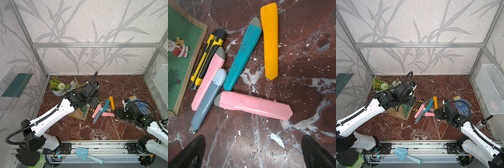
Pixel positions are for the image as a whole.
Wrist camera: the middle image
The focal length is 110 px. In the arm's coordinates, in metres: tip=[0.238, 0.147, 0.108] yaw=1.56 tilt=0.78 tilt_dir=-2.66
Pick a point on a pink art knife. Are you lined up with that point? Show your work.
Pink art knife: at (255, 105)
Where the gripper would land, going straight down: (277, 121)
Error right in the image ≈ -0.035 m
Error up in the image ≈ 0.026 m
Image right, in the arm's axes = (cos(yaw), sin(yaw)) = (cos(1.56), sin(1.56)) = (0.011, 1.000)
Image up, in the arm's axes = (-sin(yaw), cos(yaw)) = (-1.000, 0.011)
Move = error right × image right + error up × image up = -0.035 × (0.011, 1.000) + 0.026 × (-1.000, 0.011) = (-0.026, -0.035) m
New position = tip + move = (0.238, 0.147) + (-0.026, -0.035) = (0.212, 0.112) m
Length of the move = √((-0.026)² + (-0.035)²) = 0.044 m
Lined up (within 0.02 m)? 0.044 ≥ 0.02, so no
